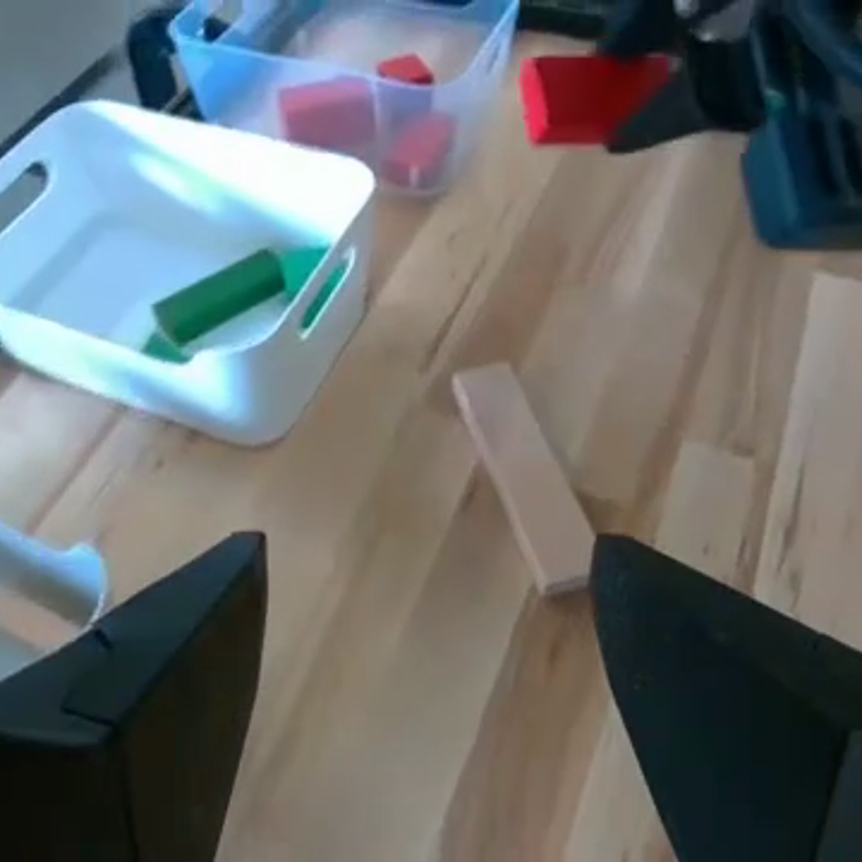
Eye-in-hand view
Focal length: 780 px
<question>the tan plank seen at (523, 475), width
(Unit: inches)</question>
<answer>1.3 inches, roughly.</answer>
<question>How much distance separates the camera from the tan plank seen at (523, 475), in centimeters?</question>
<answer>It's 35.6 centimeters away.</answer>
